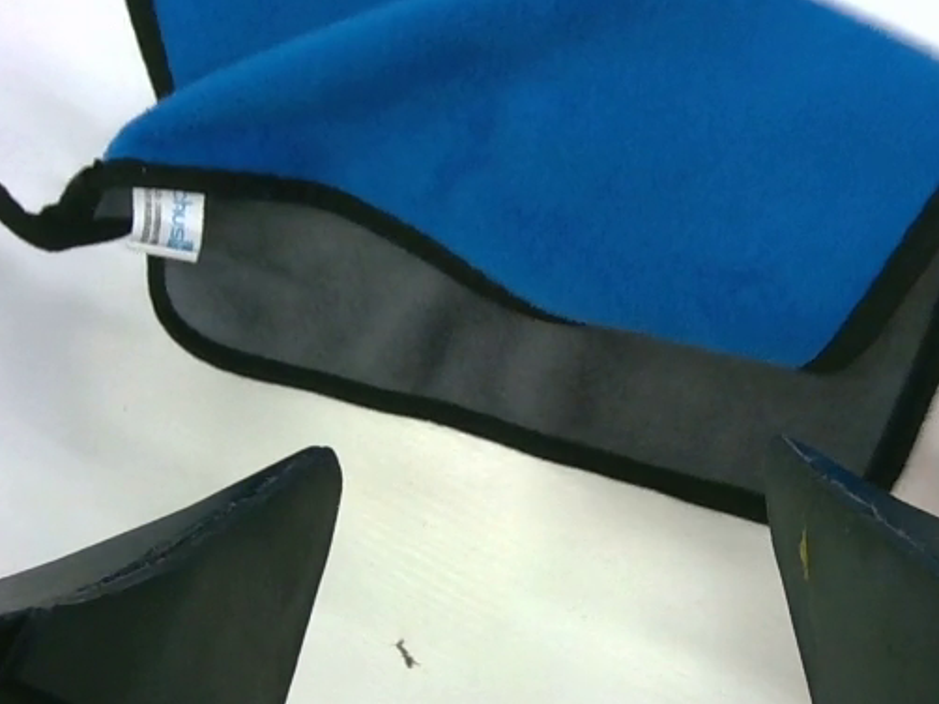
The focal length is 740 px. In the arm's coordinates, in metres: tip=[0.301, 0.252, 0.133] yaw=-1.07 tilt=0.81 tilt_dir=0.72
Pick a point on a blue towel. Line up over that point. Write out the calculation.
Blue towel: pixel (661, 145)
Going straight down, the gripper lands at: (632, 392)
Error right in the image ≈ 0.013 m
Error up in the image ≈ 0.077 m
Image right, in the arm's axes = (cos(yaw), sin(yaw)) = (cos(-1.07), sin(-1.07)) = (0.480, -0.877)
Image up, in the arm's axes = (-sin(yaw), cos(yaw)) = (0.877, 0.480)
Move = error right × image right + error up × image up = 0.013 × (0.480, -0.877) + 0.077 × (0.877, 0.480) = (0.074, 0.026) m
Goal = tip + move = (0.301, 0.252) + (0.074, 0.026) = (0.375, 0.278) m
Length of the move = √(0.074² + 0.026²) = 0.078 m
Already lined up (within 0.02 m)? 0.078 ≥ 0.02, so no
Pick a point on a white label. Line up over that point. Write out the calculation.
White label: pixel (167, 218)
Going straight down, the gripper lands at: (632, 392)
Error right in the image ≈ -0.152 m
Error up in the image ≈ 0.062 m
Image right, in the arm's axes = (cos(yaw), sin(yaw)) = (cos(-1.07), sin(-1.07)) = (0.480, -0.877)
Image up, in the arm's axes = (-sin(yaw), cos(yaw)) = (0.877, 0.480)
Move = error right × image right + error up × image up = -0.152 × (0.480, -0.877) + 0.062 × (0.877, 0.480) = (-0.019, 0.163) m
Goal = tip + move = (0.301, 0.252) + (-0.019, 0.163) = (0.282, 0.415) m
Length of the move = √((-0.019)² + 0.163²) = 0.164 m
Already lined up (within 0.02 m)? 0.164 ≥ 0.02, so no
